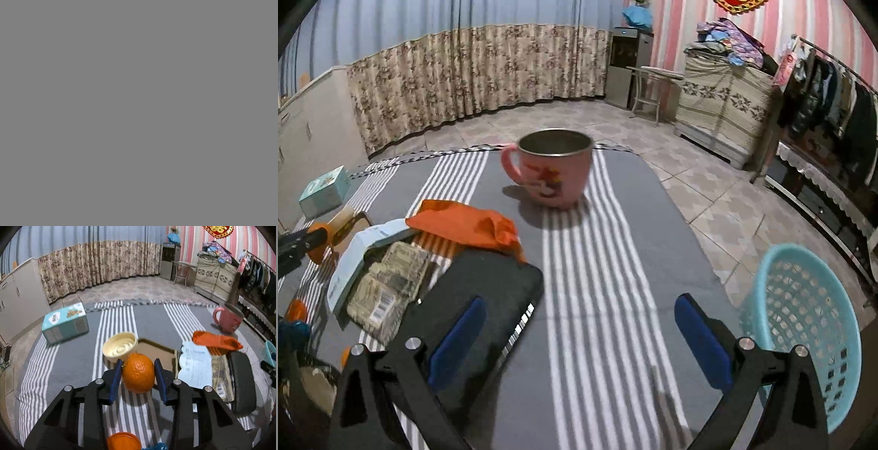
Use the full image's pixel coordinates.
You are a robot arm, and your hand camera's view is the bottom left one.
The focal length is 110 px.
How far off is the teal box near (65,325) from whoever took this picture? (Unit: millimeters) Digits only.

184

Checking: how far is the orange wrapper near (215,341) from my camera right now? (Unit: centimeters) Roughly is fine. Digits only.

19

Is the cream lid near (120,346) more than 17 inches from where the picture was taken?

no

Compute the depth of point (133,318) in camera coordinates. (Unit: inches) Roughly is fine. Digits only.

10

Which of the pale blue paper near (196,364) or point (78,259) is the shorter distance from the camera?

pale blue paper near (196,364)

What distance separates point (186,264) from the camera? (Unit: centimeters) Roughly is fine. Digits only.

179

